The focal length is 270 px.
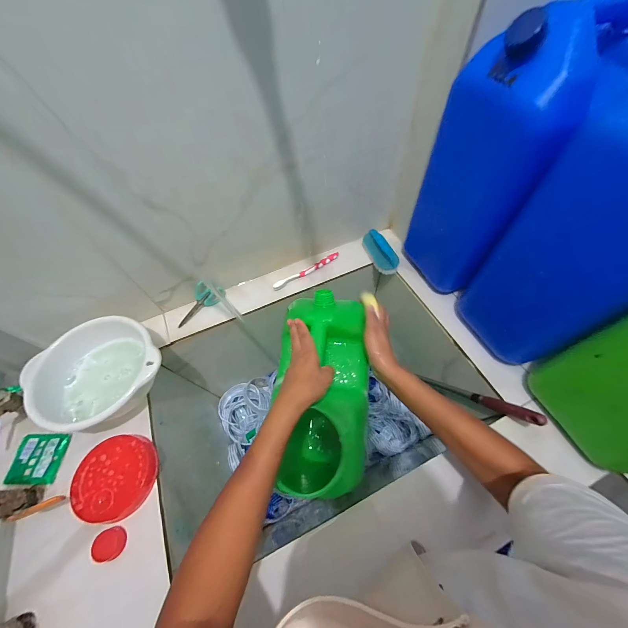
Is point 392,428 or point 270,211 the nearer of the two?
point 270,211

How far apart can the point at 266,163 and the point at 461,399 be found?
0.591 m

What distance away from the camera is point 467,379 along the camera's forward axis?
1.795ft

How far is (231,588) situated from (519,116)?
0.598 meters

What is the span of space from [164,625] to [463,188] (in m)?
0.640

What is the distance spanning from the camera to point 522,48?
297 mm

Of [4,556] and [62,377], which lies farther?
[62,377]

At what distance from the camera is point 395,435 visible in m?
0.775

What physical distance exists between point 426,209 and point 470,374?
0.336 metres

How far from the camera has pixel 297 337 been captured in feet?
1.436

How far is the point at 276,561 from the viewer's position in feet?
1.273

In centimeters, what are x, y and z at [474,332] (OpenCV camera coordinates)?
(31.4, 3.6, 53.2)

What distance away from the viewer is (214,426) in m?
0.783

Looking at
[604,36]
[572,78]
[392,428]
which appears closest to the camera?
[572,78]

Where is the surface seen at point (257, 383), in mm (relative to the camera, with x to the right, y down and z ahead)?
(-184, 223, 878)

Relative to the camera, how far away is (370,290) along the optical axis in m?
0.764

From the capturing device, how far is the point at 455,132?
16.19 inches

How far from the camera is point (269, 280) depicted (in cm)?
64.8

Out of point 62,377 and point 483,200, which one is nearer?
point 483,200

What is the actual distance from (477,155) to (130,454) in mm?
720

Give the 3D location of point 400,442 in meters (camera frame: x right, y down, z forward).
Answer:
(0.243, 0.363, 0.765)

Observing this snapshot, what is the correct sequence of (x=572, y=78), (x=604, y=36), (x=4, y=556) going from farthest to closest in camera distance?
(x=4, y=556)
(x=604, y=36)
(x=572, y=78)

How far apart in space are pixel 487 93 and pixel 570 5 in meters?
0.087
